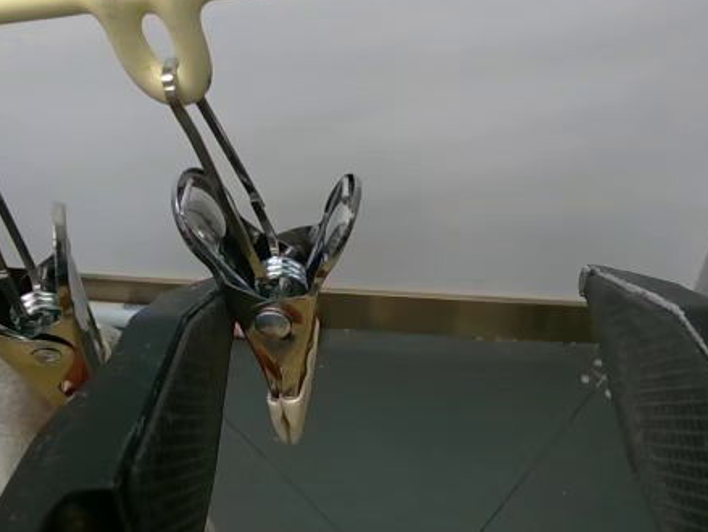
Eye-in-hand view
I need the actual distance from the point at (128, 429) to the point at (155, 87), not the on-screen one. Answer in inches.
3.4 in

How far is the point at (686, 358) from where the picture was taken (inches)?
3.0 in

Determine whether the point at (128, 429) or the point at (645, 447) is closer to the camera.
the point at (128, 429)

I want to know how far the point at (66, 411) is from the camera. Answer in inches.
2.8 in

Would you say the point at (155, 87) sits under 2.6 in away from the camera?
no

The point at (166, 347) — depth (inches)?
3.0 in

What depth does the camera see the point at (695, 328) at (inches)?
3.0 in

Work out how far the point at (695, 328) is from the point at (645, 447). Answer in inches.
0.8 in

